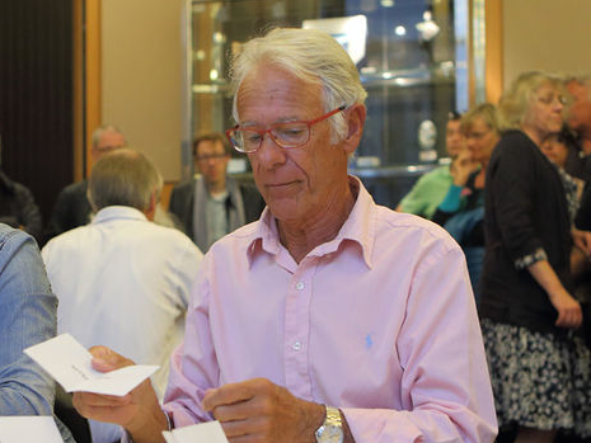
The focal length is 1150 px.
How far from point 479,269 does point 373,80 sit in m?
1.96

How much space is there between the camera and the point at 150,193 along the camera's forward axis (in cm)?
385

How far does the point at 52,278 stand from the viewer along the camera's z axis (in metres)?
3.64

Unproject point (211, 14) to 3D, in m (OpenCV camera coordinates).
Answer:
(-0.51, -1.26, 6.98)

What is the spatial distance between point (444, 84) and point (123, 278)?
335 cm

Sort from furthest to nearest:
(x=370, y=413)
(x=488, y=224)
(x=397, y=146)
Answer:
(x=397, y=146) → (x=488, y=224) → (x=370, y=413)

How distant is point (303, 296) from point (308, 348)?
9cm

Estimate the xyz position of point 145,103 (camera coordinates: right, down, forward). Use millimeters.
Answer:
(-996, -785, 7590)

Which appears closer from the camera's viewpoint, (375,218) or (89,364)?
(89,364)

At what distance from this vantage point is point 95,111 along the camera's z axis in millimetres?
7614

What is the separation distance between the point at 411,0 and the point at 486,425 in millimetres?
4859

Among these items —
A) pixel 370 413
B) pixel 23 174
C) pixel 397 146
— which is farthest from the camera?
pixel 23 174

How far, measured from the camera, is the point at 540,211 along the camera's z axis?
4.09m

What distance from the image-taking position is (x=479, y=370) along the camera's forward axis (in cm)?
194

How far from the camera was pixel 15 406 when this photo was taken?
6.38 feet

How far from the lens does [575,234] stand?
4756mm

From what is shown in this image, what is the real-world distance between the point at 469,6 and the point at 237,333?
4958 mm

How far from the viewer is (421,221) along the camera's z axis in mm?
2035

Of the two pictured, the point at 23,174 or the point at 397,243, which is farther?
the point at 23,174

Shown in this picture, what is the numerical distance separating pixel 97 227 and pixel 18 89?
4.30 m

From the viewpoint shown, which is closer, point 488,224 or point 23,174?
point 488,224

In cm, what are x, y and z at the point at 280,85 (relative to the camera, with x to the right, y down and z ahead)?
(-3, -24, 206)

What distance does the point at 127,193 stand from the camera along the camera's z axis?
12.4ft
